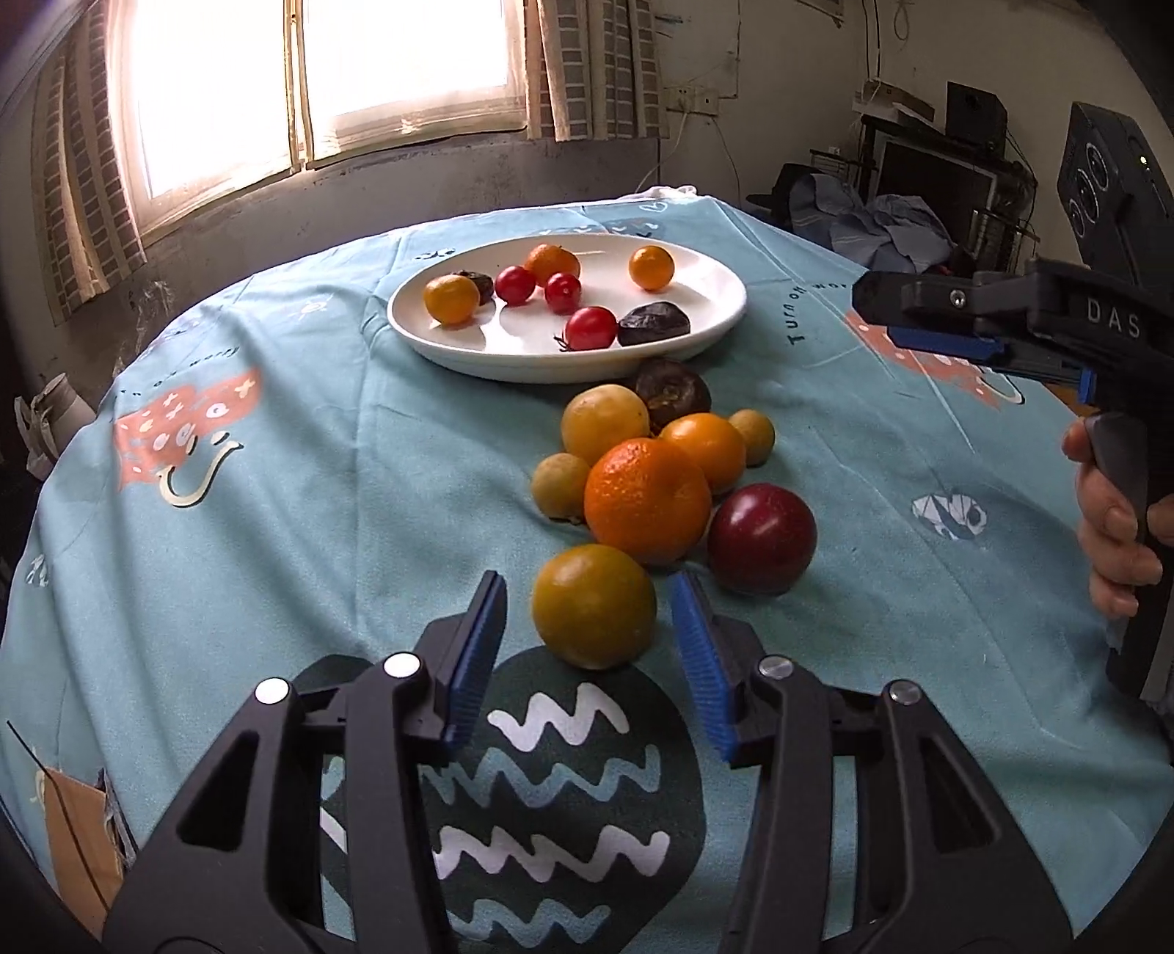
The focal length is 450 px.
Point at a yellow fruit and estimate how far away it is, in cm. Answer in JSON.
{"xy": [593, 601], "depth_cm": 12.6}
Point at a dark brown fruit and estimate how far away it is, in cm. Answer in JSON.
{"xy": [650, 323], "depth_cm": 24.5}
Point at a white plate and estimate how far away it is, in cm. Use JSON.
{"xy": [715, 296], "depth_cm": 31.6}
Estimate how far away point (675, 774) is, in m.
0.109
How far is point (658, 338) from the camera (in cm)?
24.4
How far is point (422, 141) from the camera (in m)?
0.803
